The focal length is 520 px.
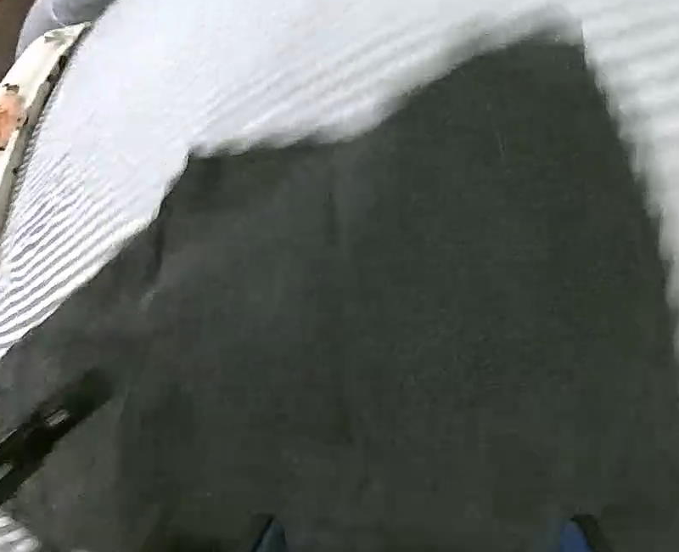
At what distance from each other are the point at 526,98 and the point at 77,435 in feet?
1.093

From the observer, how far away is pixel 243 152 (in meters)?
0.306

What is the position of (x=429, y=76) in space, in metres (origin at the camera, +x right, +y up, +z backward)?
(0.040, 0.100, -0.243)

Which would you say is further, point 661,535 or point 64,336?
point 64,336

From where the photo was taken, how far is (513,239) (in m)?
0.184

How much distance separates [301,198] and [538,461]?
16.8 centimetres

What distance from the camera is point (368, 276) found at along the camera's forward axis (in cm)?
21.7

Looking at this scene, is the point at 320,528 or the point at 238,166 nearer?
the point at 320,528

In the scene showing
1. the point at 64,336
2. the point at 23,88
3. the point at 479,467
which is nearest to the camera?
the point at 479,467

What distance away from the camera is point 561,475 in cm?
14.6

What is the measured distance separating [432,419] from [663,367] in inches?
3.26

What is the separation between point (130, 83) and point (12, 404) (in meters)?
0.349

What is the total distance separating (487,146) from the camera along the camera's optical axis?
0.206 m

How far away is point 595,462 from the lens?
0.462 feet

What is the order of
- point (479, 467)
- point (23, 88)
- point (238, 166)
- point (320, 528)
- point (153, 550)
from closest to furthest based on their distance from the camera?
point (479, 467), point (320, 528), point (153, 550), point (238, 166), point (23, 88)

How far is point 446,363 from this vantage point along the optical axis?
0.599 ft

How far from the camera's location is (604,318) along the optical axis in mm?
154

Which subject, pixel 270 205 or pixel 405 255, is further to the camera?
pixel 270 205

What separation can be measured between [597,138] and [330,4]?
0.754 ft

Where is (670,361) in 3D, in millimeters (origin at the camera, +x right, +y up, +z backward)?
(102, -23, -136)

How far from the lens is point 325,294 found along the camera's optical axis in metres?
0.228

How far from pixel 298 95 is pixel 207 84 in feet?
0.411

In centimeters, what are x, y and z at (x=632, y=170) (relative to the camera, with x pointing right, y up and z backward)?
(10.3, 4.3, -16.5)
